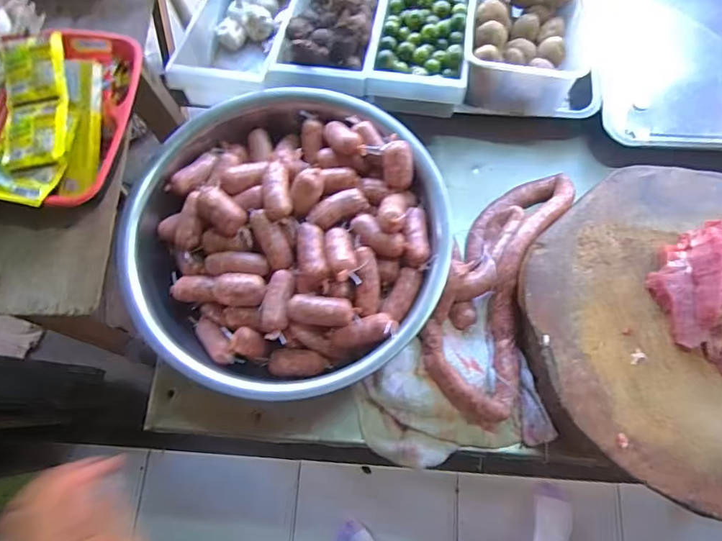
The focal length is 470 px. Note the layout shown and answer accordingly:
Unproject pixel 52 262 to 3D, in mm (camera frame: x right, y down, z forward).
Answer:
(-337, -8, 517)

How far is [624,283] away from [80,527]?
57.3 centimetres

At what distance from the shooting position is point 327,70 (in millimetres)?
612

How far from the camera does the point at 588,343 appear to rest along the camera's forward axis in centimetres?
52.4

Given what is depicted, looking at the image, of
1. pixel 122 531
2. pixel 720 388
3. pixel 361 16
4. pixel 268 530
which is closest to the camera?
pixel 122 531

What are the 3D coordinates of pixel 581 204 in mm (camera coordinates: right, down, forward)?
(272, -81, 577)

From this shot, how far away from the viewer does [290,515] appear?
114.5 cm

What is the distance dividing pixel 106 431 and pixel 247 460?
519 mm

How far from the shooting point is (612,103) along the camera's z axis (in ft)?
2.394

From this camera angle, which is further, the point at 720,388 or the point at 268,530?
the point at 268,530

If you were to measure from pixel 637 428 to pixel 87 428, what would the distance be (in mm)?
1375

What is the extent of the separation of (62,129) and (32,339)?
111.5cm

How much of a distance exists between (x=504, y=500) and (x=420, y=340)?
77.8 cm

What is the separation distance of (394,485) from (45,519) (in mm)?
959

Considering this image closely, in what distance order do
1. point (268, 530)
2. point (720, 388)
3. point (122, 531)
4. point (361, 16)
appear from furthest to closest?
point (268, 530) → point (361, 16) → point (720, 388) → point (122, 531)

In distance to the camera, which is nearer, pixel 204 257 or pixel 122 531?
pixel 122 531

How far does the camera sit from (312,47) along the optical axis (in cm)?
60.6

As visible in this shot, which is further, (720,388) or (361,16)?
(361,16)

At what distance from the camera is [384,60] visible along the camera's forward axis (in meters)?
0.624

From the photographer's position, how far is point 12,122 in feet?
1.685

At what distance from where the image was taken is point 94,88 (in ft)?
1.686

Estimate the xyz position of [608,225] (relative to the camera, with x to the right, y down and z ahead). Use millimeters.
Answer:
(298, -54, 565)

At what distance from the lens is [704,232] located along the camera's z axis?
531 millimetres
